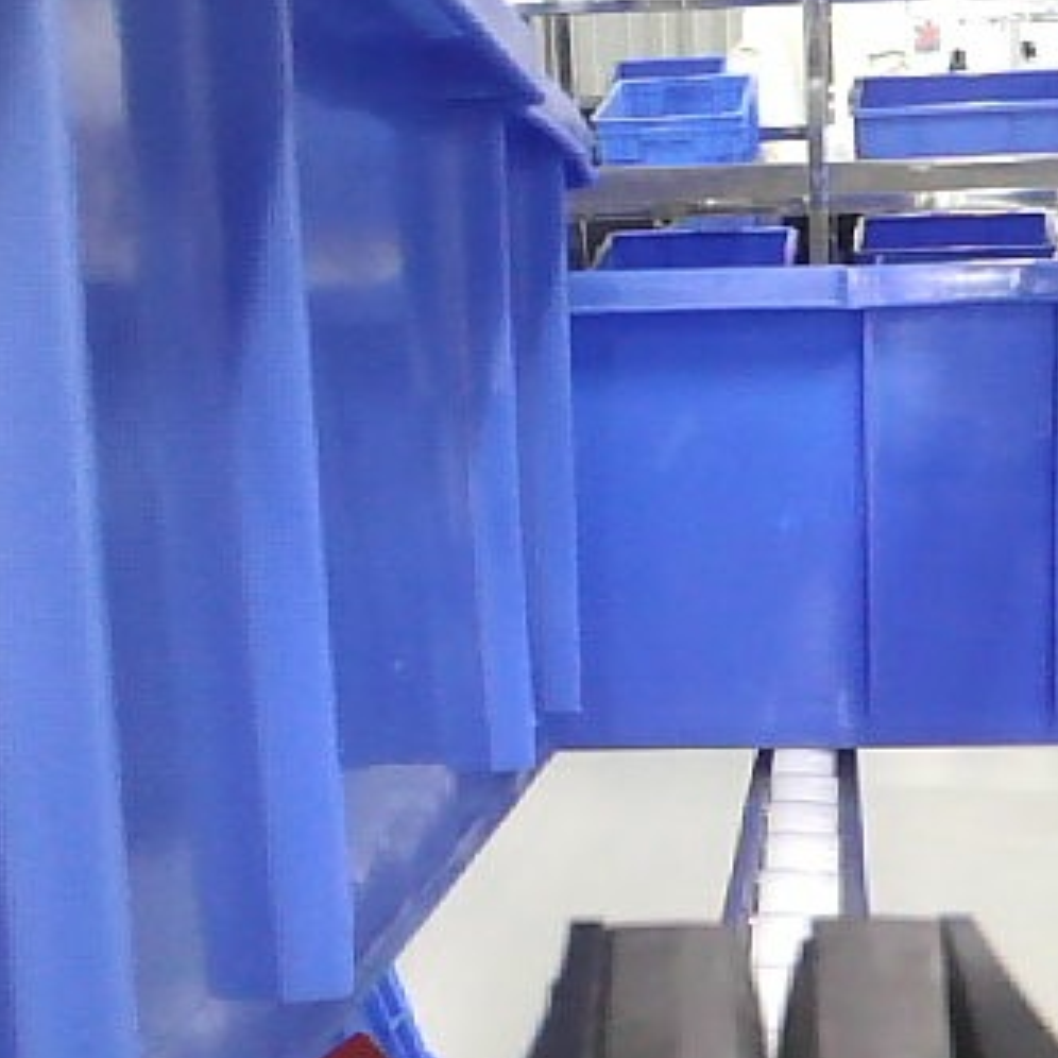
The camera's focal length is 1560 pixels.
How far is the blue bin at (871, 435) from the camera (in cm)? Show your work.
True span ≈ 17.2 cm
Endpoints: (871, 269), (871, 744)
Span in pixels = 744 - 269 = 475 px
Depth = focal length * true span / span in pixels = 1560 * 17.2 / 475 = 56.5 cm
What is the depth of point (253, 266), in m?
0.220
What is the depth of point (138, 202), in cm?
20.1
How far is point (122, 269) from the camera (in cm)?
19.7
